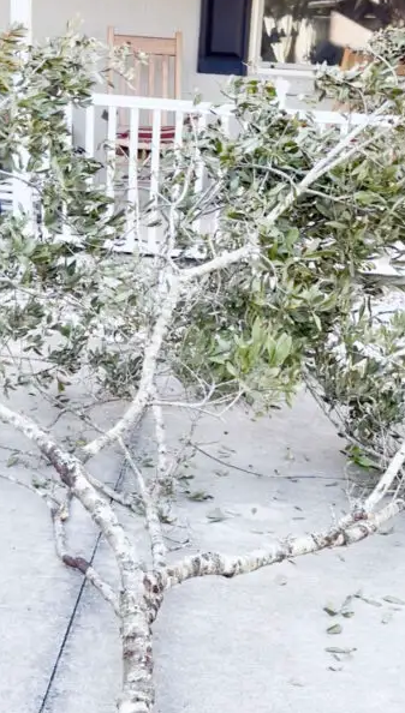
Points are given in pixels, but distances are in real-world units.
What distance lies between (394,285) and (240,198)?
23.7 inches

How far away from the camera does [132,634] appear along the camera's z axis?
2.36 meters

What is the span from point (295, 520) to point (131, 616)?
1.09 metres

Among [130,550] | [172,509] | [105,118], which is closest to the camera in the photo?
[130,550]

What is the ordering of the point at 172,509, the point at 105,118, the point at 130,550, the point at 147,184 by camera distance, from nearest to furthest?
the point at 130,550, the point at 172,509, the point at 105,118, the point at 147,184

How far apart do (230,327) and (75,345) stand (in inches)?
26.1

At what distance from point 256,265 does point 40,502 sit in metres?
1.07

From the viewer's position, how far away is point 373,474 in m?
3.83

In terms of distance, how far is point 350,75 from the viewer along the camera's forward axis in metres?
3.63

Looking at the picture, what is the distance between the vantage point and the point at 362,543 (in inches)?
130

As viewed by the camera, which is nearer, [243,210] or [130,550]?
[130,550]

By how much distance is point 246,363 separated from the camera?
2839 millimetres

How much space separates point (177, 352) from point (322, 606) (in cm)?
111

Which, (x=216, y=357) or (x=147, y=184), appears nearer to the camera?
(x=216, y=357)

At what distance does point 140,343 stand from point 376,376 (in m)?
0.87

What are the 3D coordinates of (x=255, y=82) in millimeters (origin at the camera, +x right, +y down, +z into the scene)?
(180, -933, 3606)

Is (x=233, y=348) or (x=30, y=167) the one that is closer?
(x=233, y=348)

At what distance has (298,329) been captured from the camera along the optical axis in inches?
133

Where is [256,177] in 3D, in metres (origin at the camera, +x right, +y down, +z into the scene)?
(0.18, -0.60, 3.53)

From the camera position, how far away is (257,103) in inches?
141

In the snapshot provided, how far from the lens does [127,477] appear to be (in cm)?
374

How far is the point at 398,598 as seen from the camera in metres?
2.95

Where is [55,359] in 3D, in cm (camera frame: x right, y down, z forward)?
(-55, 1, 387)
